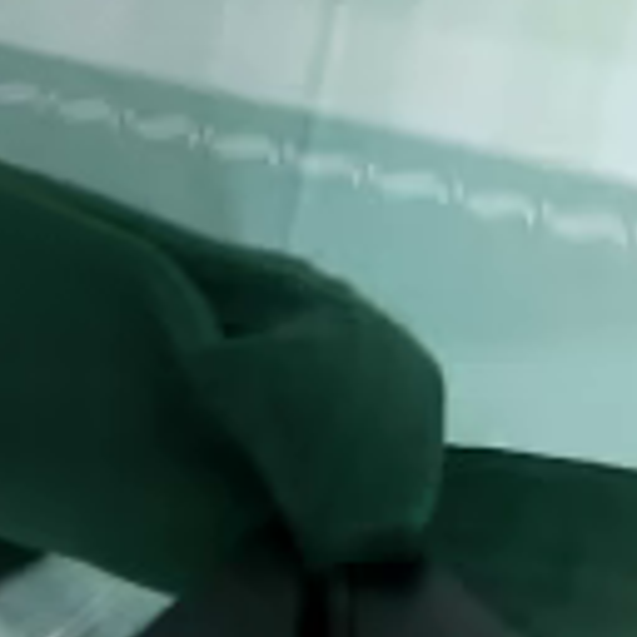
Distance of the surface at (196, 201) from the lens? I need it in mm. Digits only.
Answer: 474
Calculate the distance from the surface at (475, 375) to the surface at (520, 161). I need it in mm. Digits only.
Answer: 86
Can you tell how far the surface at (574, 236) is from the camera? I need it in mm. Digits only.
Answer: 440
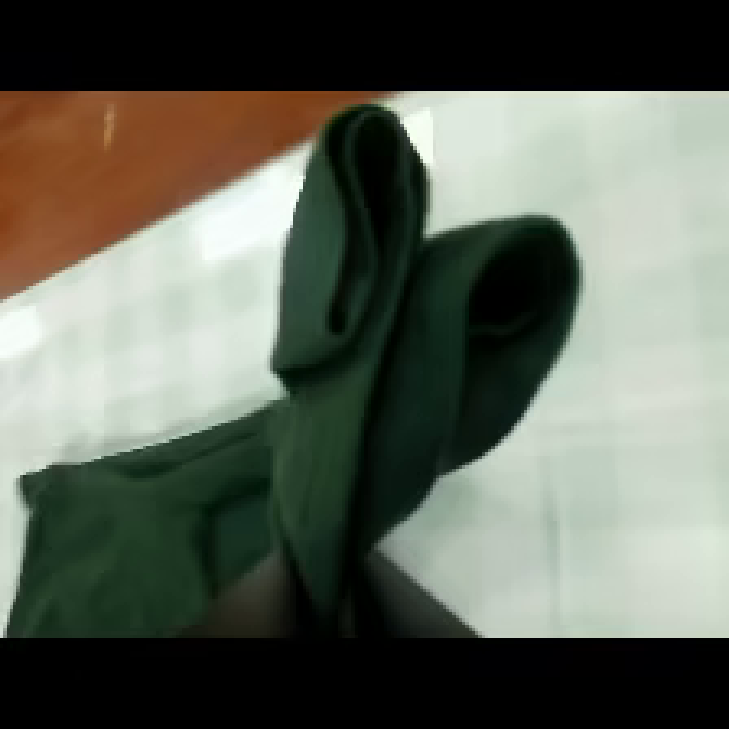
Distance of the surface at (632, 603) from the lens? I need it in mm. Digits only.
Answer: 324
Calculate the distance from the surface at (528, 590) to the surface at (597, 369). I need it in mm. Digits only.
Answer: 109
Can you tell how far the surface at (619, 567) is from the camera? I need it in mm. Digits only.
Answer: 328
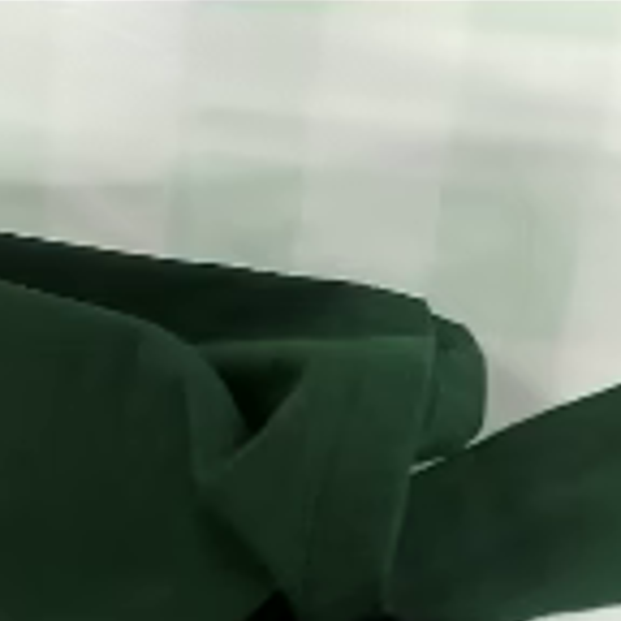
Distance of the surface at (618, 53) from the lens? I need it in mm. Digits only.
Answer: 266
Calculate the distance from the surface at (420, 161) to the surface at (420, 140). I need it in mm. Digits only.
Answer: 6
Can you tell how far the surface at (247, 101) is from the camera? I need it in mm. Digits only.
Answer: 289
